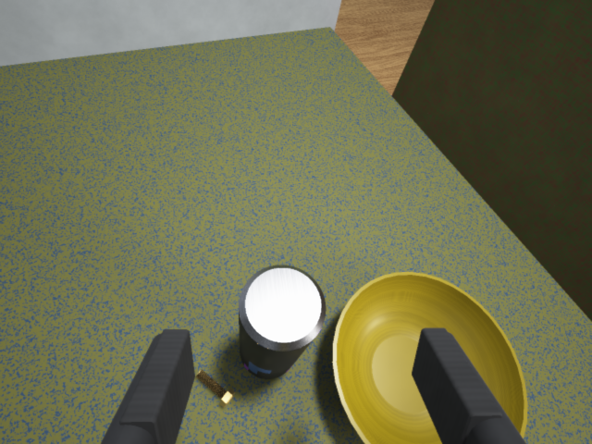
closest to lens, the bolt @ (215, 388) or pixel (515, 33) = The bolt @ (215, 388).
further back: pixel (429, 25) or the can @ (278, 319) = Pixel (429, 25).
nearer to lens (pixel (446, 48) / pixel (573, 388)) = Pixel (573, 388).
